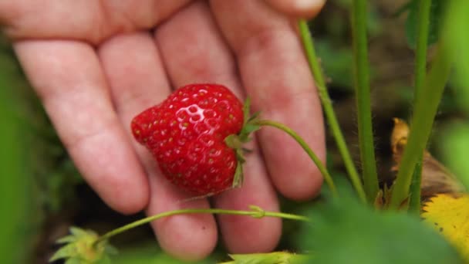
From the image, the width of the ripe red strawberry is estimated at 0.03 m.
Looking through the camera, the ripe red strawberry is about 0.22 m away.
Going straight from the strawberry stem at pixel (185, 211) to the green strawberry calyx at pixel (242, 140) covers 0.03 m.
